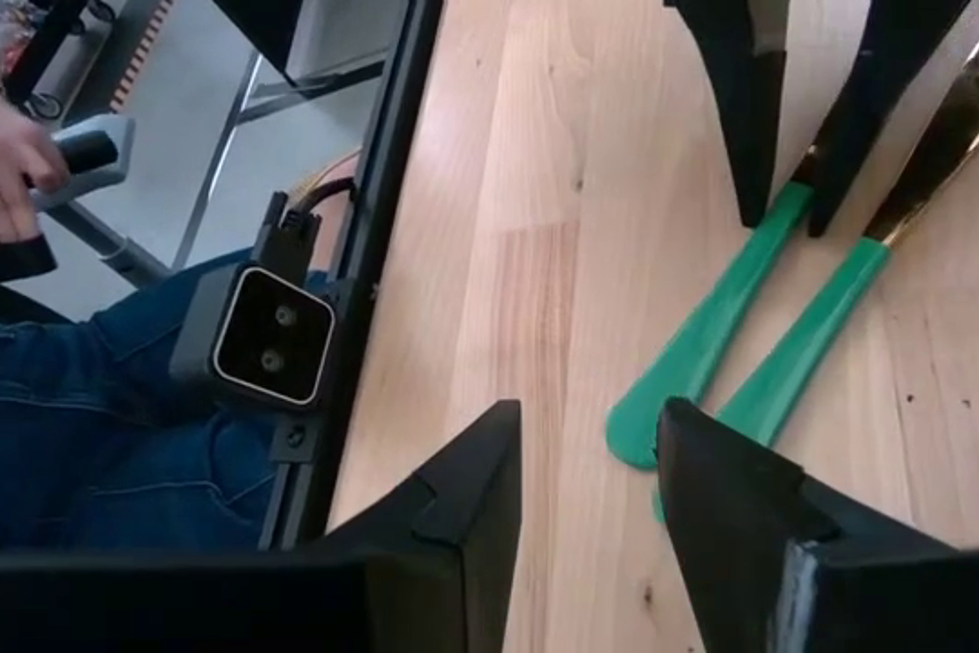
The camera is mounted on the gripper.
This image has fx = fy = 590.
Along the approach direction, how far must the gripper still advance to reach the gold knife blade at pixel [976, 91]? About 0.092 m along the axis.
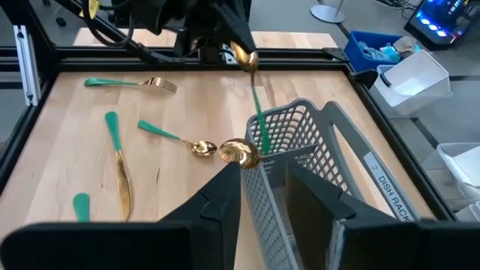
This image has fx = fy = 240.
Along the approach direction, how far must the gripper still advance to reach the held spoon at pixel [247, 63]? About 0.229 m along the axis.
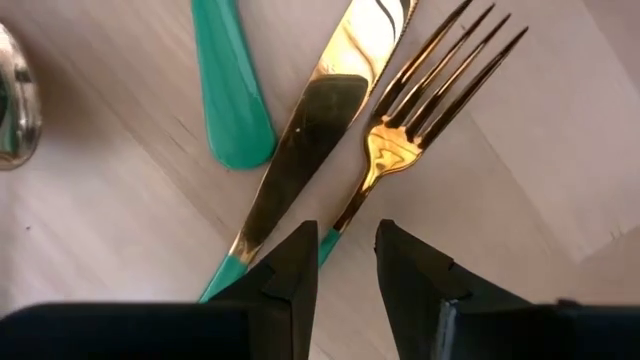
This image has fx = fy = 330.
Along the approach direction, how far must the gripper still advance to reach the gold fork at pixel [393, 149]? About 0.010 m along the axis.
